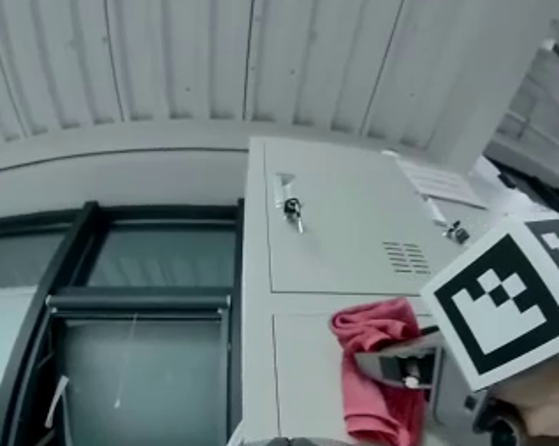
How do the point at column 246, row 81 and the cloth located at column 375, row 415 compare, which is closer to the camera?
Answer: the cloth located at column 375, row 415
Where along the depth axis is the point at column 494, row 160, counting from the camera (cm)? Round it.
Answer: 366 centimetres, roughly.
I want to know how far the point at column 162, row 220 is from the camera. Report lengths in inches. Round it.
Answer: Somewhere near 63 inches.
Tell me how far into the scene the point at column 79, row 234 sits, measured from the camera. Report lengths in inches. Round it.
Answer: Maybe 51 inches.
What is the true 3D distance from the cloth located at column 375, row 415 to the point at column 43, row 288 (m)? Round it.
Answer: My estimate is 1.42 metres.
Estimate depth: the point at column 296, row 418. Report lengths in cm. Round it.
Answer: The camera is 18 centimetres from the point at column 296, row 418.
